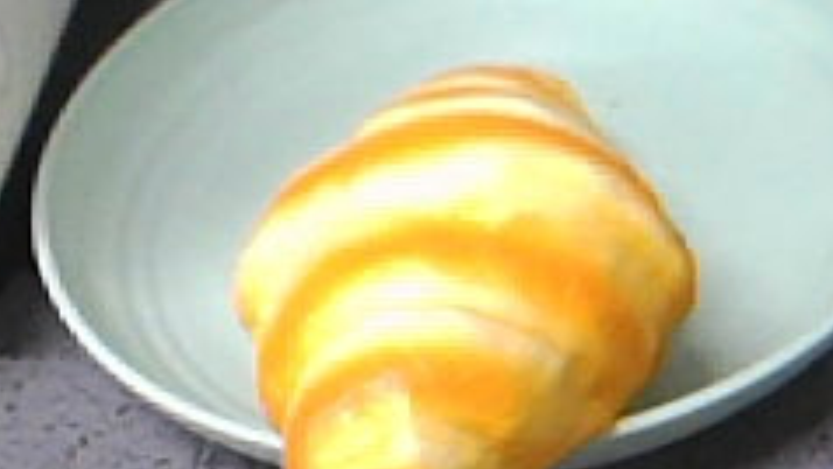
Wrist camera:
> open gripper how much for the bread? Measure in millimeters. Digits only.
76
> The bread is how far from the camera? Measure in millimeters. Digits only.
282
